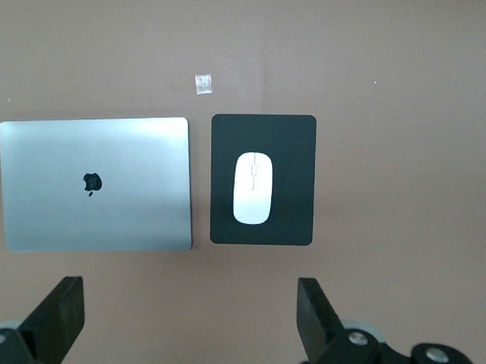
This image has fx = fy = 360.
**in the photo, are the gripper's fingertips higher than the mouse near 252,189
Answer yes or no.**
no

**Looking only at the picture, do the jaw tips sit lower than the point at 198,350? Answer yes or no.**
no

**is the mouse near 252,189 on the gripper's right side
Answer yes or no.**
yes

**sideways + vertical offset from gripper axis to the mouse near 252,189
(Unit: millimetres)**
71 right; 36 down

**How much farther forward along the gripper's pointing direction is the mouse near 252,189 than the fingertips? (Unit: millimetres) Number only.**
410

